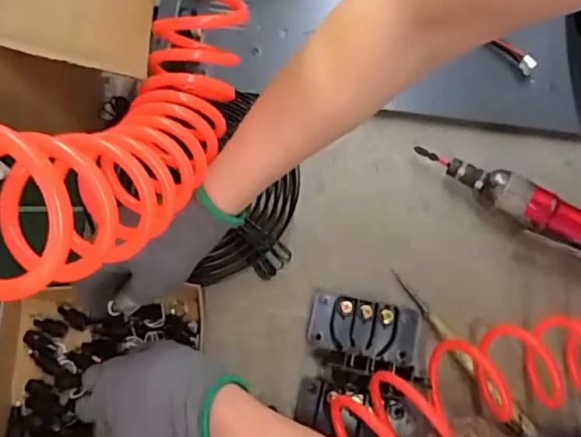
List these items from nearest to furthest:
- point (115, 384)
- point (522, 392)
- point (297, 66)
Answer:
1. point (297, 66)
2. point (115, 384)
3. point (522, 392)

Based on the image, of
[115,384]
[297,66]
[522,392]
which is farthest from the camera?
[522,392]

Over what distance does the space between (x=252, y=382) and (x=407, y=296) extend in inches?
6.48

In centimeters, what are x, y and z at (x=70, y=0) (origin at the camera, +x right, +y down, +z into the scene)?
(-15.8, -15.6, 39.4)

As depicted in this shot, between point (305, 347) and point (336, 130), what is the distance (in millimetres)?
222

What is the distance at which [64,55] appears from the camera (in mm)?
383

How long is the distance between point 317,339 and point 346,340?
27 millimetres

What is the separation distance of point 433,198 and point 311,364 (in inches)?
7.99

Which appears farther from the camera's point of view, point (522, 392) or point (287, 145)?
point (522, 392)

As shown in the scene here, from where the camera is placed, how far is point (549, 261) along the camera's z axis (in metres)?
0.533

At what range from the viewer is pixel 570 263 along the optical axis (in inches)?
20.89

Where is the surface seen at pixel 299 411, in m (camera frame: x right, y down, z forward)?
(0.008, 0.176, 0.503)

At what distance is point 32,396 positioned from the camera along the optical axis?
0.480m

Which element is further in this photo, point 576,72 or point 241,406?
point 576,72

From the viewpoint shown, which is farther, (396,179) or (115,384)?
(396,179)

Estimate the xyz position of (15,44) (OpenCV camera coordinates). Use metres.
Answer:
(-0.185, -0.116, 0.369)

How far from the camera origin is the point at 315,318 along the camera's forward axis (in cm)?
50.5

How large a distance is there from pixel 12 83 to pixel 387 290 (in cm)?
36.1

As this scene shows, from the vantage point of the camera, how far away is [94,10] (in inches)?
15.79

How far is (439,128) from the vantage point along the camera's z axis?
0.566 m

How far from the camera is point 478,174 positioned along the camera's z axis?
537 mm

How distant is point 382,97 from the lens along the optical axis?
37.0 centimetres

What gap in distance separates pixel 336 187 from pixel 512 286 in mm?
194
